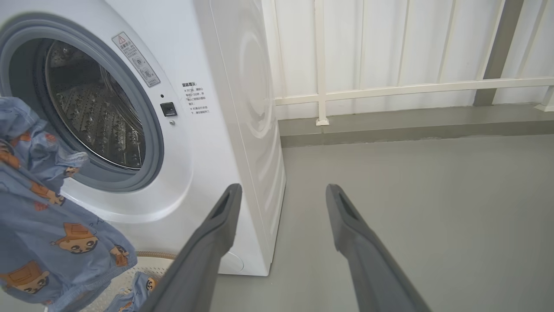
Give me the range from the camera to the white railing at (389, 91).
around 1.051 metres

What's the camera's distance to the spot at pixel (203, 20)?
around 0.274 metres

distance camera the spot at pixel (80, 277)
around 0.286 metres

Estimate the camera's range to the spot at pixel (130, 86).
around 0.336 metres

camera distance: the spot at pixel (213, 148) less than the spot at pixel (388, 125)? (Y/N)
Y

How far is the spot at pixel (92, 20) from me, looking through this camera?
around 0.291 metres

Give me the depth of the spot at pixel (397, 227).
around 0.632 metres

